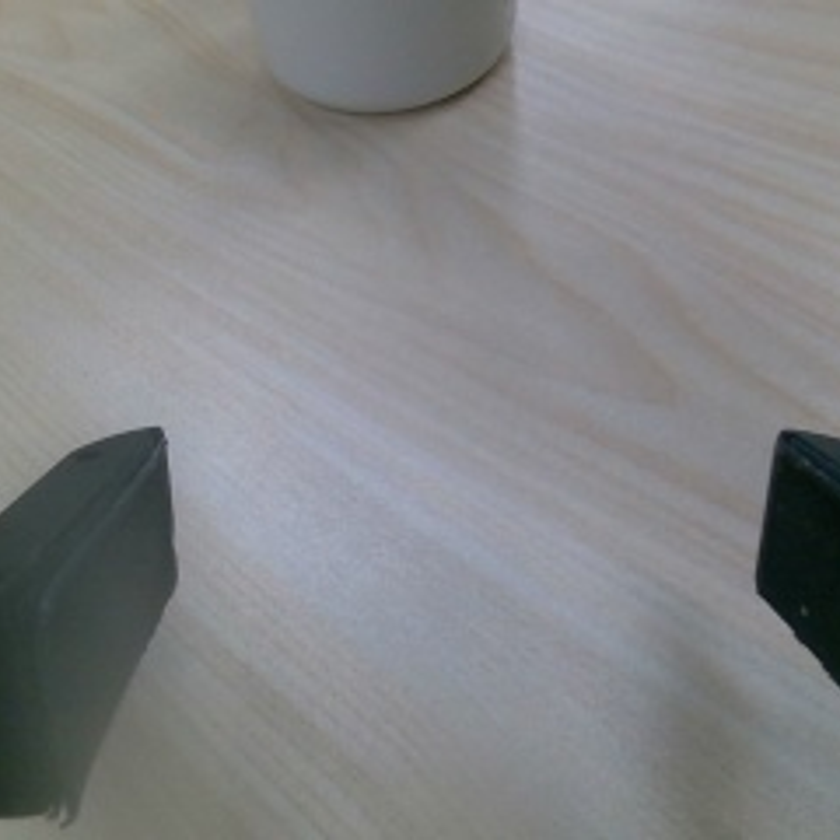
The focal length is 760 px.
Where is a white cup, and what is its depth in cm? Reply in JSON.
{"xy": [365, 54], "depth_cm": 17.9}
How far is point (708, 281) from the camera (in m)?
0.159
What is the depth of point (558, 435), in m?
0.143
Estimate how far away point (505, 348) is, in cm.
15.5
